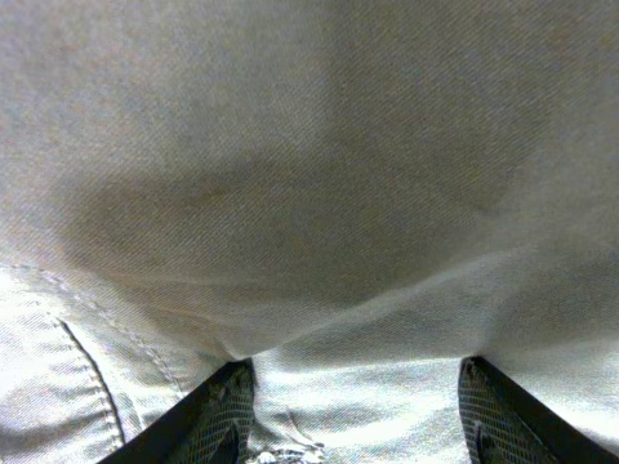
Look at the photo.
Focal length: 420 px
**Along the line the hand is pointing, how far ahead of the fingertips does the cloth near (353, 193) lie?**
7 millimetres.

